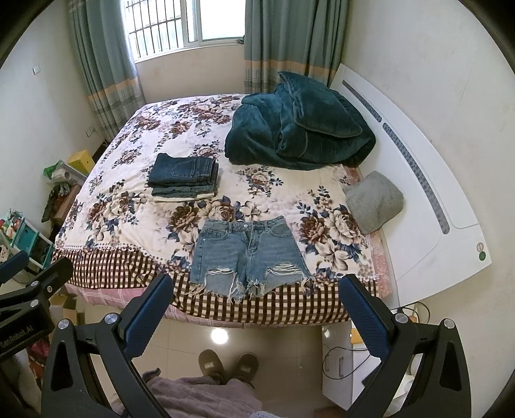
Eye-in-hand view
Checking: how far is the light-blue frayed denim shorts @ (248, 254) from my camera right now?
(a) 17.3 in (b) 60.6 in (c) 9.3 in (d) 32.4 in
(d)
